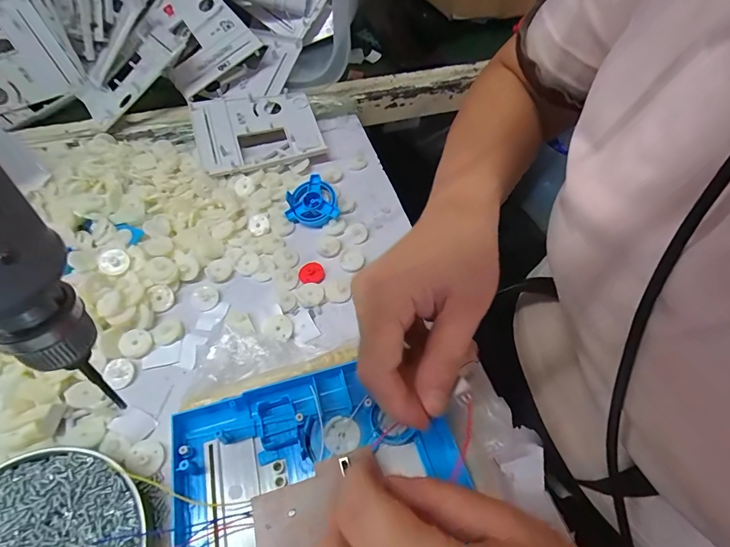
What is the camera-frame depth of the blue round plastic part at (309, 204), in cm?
39.4
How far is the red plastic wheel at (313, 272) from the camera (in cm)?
35.4
